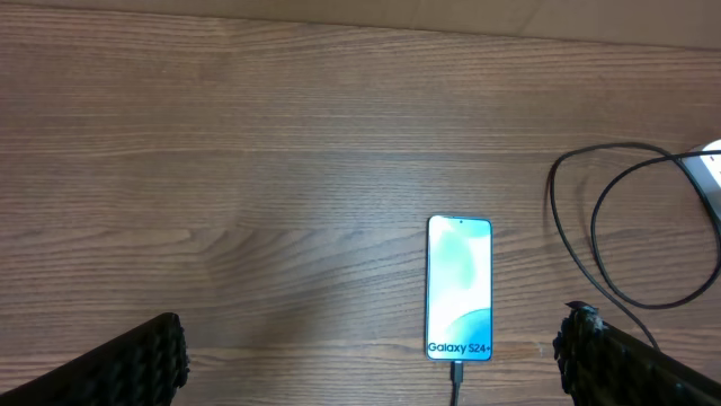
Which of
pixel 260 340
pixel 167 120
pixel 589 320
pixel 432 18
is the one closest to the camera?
pixel 589 320

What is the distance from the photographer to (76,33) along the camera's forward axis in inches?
16.25

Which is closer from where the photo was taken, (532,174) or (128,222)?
(128,222)

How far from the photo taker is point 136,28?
42.2 centimetres

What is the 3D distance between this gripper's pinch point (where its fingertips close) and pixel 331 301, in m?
0.315

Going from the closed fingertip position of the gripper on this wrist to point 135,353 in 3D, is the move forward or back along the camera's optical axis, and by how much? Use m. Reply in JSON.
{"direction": "back", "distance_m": 0.021}

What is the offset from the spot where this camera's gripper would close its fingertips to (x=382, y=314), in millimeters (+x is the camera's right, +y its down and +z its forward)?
(24, 88, 309)

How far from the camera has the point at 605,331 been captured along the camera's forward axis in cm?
8.0

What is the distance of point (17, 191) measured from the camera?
0.379 metres

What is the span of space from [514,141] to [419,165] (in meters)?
0.128

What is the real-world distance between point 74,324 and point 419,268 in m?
0.362

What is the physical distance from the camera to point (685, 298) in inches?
17.75

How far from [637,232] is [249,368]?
0.490 metres

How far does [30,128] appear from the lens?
0.391 m

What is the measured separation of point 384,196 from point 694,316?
41.4cm

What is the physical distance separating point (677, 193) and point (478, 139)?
277mm

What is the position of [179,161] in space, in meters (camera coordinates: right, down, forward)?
(-0.202, -0.046, 0.404)

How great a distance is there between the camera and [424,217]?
16.83 inches

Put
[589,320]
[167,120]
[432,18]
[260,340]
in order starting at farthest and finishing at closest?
[432,18]
[167,120]
[260,340]
[589,320]

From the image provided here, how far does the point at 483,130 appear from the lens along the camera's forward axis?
0.455m

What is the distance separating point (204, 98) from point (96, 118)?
0.117 metres

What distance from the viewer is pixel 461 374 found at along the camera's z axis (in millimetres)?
401

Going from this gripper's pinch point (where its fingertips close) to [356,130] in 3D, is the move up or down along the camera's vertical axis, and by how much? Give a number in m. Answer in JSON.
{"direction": "up", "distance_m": 0.121}

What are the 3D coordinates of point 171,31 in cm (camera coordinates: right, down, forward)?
(-22.3, -20.3, 42.7)

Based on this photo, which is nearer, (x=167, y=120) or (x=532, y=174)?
(x=167, y=120)

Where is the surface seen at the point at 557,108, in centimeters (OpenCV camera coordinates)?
(25.4, -12.3, 47.2)

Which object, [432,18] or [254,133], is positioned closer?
[254,133]
